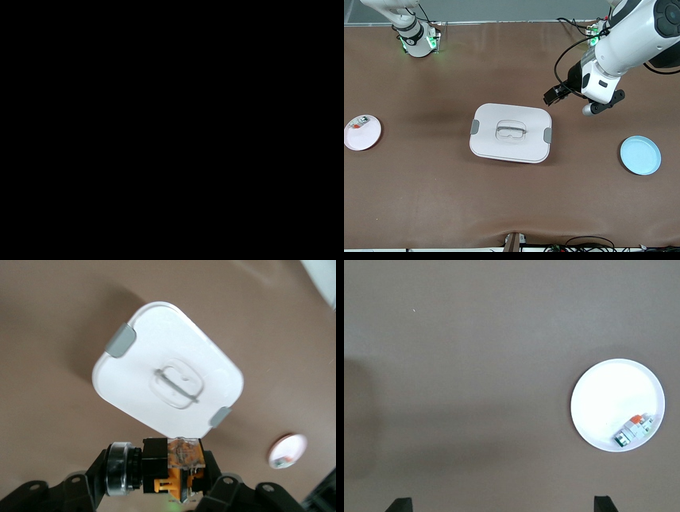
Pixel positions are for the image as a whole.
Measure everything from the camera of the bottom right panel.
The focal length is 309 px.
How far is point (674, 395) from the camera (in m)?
0.62
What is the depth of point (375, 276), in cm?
60.3
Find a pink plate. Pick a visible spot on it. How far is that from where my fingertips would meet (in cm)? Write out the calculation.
Where the fingertips would meet: pixel (503, 502), depth ≈ 16.4 cm
Pink plate: pixel (618, 406), depth ≈ 61.6 cm
Forward = object depth − fingertip depth = 61.6 − 16.4 = 45.2 cm
Right of the fingertips ≈ 20.0 cm
Down from the fingertips ≈ -2.8 cm
Total distance = √(forward² + right² + down²) = √(45.2² + 20.0² + (-2.8)²) = 49.5 cm
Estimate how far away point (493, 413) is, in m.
0.63
